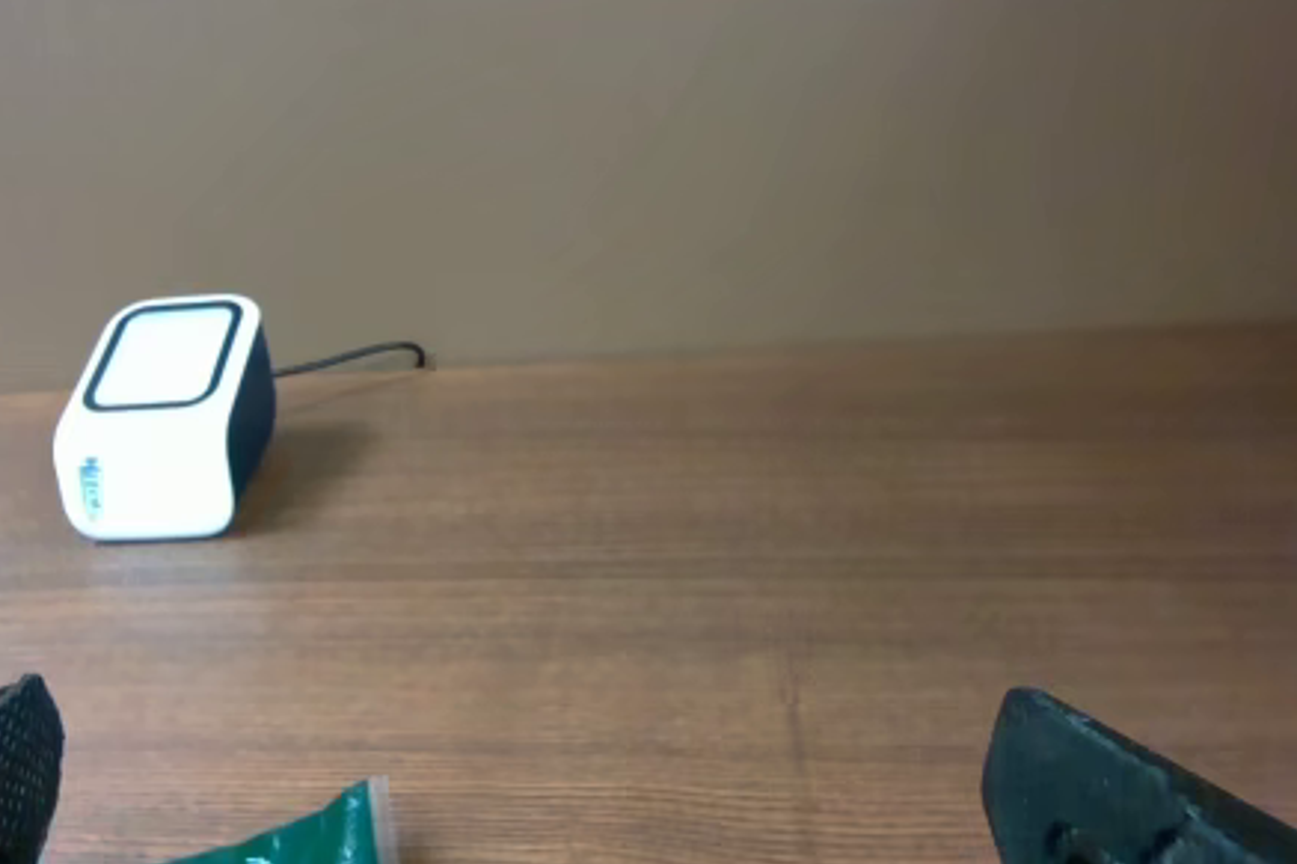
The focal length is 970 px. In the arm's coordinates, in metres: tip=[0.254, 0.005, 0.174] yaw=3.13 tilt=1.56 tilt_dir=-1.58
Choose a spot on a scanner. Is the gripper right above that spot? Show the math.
Scanner: pixel (164, 420)
Spot straight below the gripper: below the picture
Error right in the picture ≈ -0.187 m
Error up in the picture ≈ 0.343 m
Picture right, in the arm's axes = (cos(yaw), sin(yaw)) = (cos(3.13), sin(3.13)) = (-1.000, 0.012)
Picture up, in the arm's axes = (-sin(yaw), cos(yaw)) = (-0.012, -1.000)
Move = error right · picture right + error up · picture up = -0.187 · (-1.000, 0.012) + 0.343 · (-0.012, -1.000) = (0.183, -0.345) m
Target = tip + move = (0.254, 0.005) + (0.183, -0.345) = (0.437, -0.340) m
Length of the move = √(0.183² + (-0.345)²) = 0.391 m
Lined up (within 0.02 m)? 0.391 ≥ 0.02, so no
